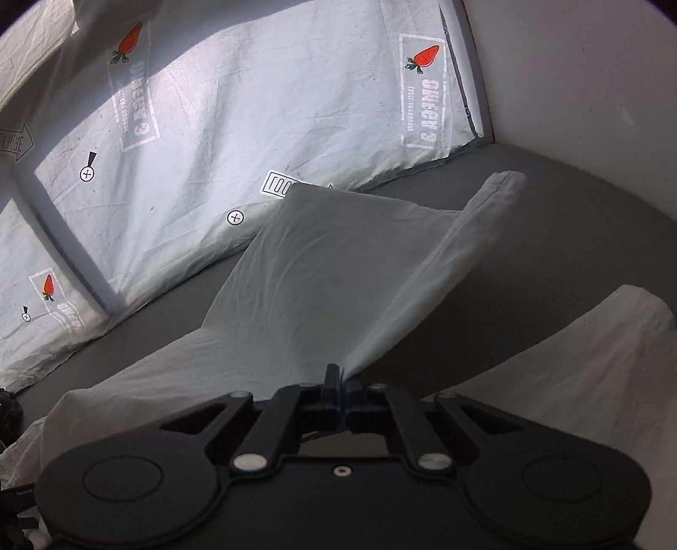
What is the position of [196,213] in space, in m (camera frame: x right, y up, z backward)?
(-0.220, 0.120, -0.419)

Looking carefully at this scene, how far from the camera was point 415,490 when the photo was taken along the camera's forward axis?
0.158 feet

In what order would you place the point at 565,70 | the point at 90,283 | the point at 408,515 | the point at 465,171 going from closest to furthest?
the point at 408,515
the point at 565,70
the point at 90,283
the point at 465,171

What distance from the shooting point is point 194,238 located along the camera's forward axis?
0.436m

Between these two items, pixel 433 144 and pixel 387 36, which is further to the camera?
pixel 433 144

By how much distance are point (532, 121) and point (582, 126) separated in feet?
0.375

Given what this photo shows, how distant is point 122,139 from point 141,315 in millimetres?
283

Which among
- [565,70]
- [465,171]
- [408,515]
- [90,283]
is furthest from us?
[465,171]

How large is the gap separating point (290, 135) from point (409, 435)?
44.5 centimetres

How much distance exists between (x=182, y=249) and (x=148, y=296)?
104 millimetres

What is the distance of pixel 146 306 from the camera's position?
45.8cm

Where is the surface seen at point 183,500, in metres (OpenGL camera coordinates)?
(-0.028, -0.036, -0.041)

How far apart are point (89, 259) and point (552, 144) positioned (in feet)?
2.614

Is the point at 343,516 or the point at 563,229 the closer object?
the point at 343,516

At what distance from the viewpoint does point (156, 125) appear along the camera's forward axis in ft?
1.096

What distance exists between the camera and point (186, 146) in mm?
365

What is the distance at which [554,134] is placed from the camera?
39.7 cm

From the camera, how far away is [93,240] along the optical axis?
14.69 inches

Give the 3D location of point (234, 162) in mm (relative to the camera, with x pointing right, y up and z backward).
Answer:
(-159, 189, -405)

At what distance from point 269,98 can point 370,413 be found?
0.437m

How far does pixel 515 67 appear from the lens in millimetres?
378

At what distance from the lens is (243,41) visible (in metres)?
0.316

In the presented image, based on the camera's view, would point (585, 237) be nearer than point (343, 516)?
No
